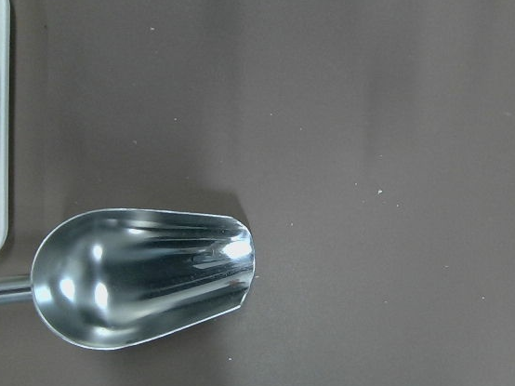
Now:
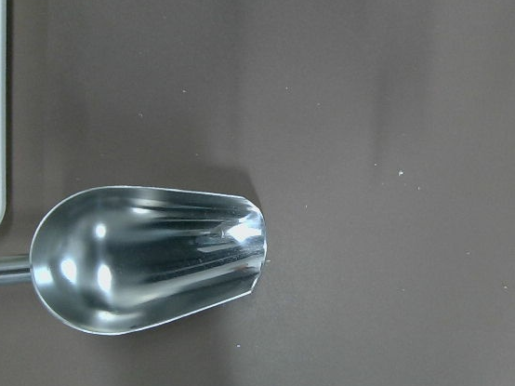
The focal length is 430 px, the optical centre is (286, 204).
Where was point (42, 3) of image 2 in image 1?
[42, 40]
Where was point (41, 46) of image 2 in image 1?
[41, 80]
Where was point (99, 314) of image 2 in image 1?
[97, 330]
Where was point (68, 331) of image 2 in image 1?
[66, 347]
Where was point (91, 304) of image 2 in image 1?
[89, 321]
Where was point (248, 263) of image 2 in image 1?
[239, 279]
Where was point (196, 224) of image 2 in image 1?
[188, 243]
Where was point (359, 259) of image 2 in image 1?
[343, 273]
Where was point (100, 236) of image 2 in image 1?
[97, 256]
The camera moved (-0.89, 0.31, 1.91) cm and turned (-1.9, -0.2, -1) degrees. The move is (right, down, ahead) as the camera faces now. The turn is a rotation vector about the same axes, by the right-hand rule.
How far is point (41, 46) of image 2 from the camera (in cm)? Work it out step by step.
Match in image 1: (41, 80)
Lens distortion: small
Corrected for the turn = (41, 80) rotated by (1.9, 0.2, 1) degrees = (43, 60)
Parallax in y = 60 - 46 = 14 px
Pixels from centre = 60 - 204 = -144 px
Depth = (focal length * move down - pixels from centre * move ahead) / parallax = (430 * 0.31 - (-144) * 1.91) / 14 = (133.3 - (-275.04)) / 14 = 408.34 / 14 = 29.2 cm
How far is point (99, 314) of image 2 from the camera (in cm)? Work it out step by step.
Match in image 1: (97, 330)
Lens distortion: small
Corrected for the turn = (97, 330) rotated by (1.9, 0.2, 1) degrees = (98, 311)
Parallax in y = 311 - 314 = -3 px, too small to triangulate
Depth by eye: about 28.4 cm
